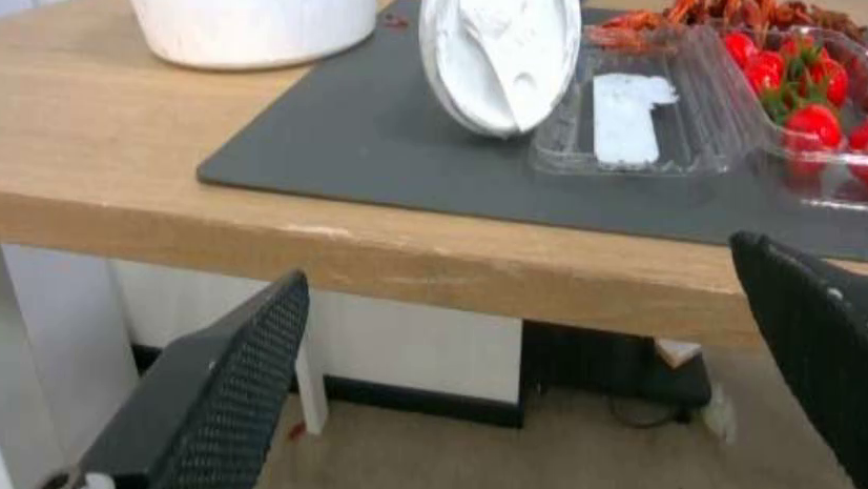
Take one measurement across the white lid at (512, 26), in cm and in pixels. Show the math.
Real size ≈ 8.4 cm
Edges: (421, 12), (579, 37)
Size in pixels = sqrt((579 - 421)^2 + (37 - 12)^2) = 160 px
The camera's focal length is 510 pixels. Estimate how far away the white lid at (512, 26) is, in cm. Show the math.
Distance = focal length * real size / size in pixels = 510 * 8.4 / 160 = 26.8 cm
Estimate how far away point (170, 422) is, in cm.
7.5
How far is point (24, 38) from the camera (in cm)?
44.2
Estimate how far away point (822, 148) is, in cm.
23.8
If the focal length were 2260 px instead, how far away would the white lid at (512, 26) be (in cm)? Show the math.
Distance = focal length * real size / size in pixels = 2260 * 8.4 / 160 = 118.7 cm
